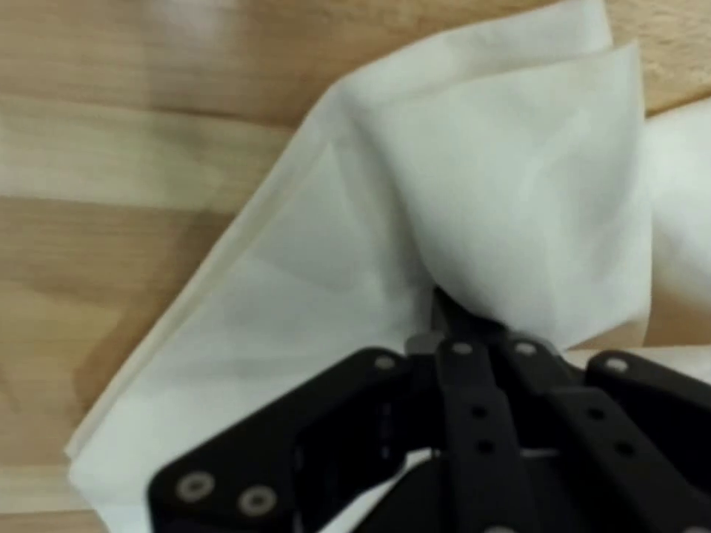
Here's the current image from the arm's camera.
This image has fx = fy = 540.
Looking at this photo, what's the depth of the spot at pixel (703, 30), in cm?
I'd say 14 centimetres.

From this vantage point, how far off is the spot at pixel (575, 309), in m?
It's about 0.16 metres away.

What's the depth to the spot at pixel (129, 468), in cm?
Approximately 20 centimetres.

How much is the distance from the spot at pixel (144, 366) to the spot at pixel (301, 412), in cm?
Best guess: 9 centimetres.

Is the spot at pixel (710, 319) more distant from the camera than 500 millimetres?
No

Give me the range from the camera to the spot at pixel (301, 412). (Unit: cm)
It's 10 centimetres away.

